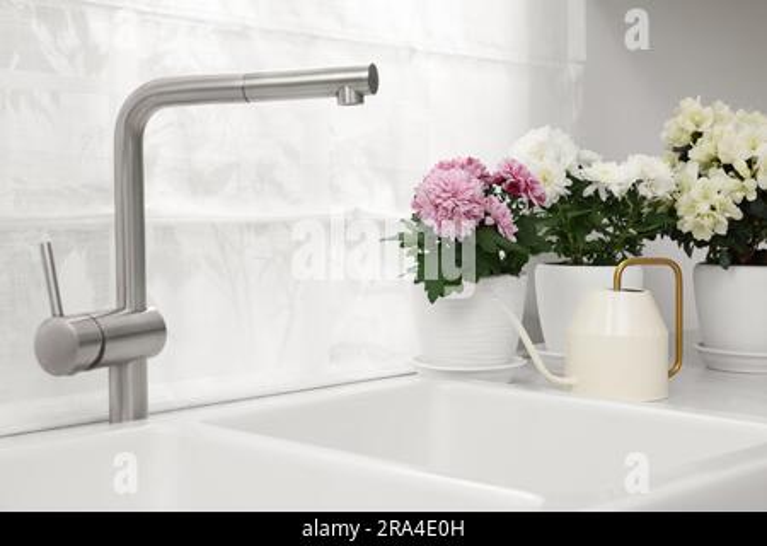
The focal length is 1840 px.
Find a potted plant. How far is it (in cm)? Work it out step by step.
Pixel: (588, 220)
Edges: (561, 355), (602, 161)
Apparent size = √((602 - 561)² + (355 - 161)²) = 198 px
Real size ≈ 25.6 cm
Depth = focal length × real size / apparent size = 1840 × 25.6 / 198 = 237.9 cm
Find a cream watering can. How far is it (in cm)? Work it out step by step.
Pixel: (617, 342)
Edges: (558, 384), (682, 294)
Apparent size = √((682 - 558)² + (384 - 294)²) = 153 px
Real size ≈ 18.1 cm
Depth = focal length × real size / apparent size = 1840 × 18.1 / 153 = 217.7 cm
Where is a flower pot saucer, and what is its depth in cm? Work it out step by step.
Pixel: (469, 371)
Edges: (416, 369), (525, 364)
Apparent size = √((525 - 416)² + (369 - 364)²) = 109 px
Real size ≈ 13.3 cm
Depth = focal length × real size / apparent size = 1840 × 13.3 / 109 = 224.5 cm
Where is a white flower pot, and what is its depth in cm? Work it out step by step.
Pixel: (570, 294)
Edges: (539, 318), (640, 268)
Apparent size = √((640 - 539)² + (318 - 268)²) = 113 px
Real size ≈ 14.5 cm
Depth = focal length × real size / apparent size = 1840 × 14.5 / 113 = 236.1 cm
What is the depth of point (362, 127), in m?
2.285
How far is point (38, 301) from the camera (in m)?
1.951
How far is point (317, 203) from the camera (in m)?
2.231
